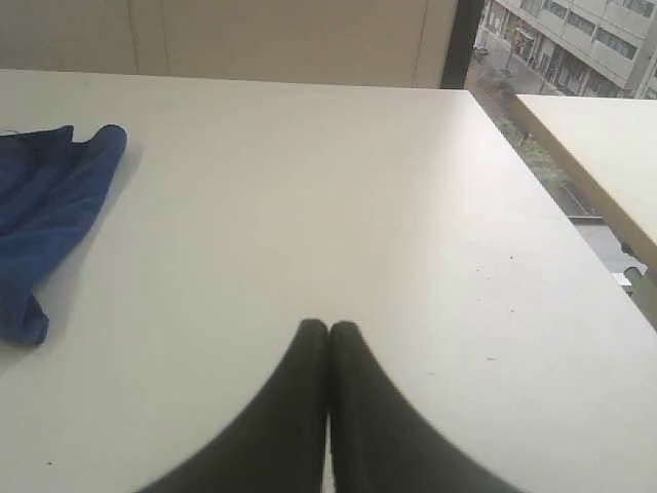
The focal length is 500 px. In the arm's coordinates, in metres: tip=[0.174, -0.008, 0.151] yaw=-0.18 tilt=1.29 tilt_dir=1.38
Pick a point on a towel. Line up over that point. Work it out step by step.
Towel: at (46, 220)
Where the gripper would land: below the image
Gap right in the image ≈ -0.206 m
Gap up in the image ≈ 0.240 m
Image right, in the arm's axes = (cos(yaw), sin(yaw)) = (cos(-0.18), sin(-0.18)) = (0.984, -0.179)
Image up, in the arm's axes = (-sin(yaw), cos(yaw)) = (0.179, 0.984)
Move = gap right * image right + gap up * image up = -0.206 * (0.984, -0.179) + 0.240 * (0.179, 0.984) = (-0.160, 0.273) m
New position = tip + move = (0.174, -0.008) + (-0.160, 0.273) = (0.014, 0.265) m
Length of the move = sqrt((-0.160)^2 + 0.273^2) = 0.316 m
Lined up before the move (within 0.02 m)? 0.316 >= 0.02, so no
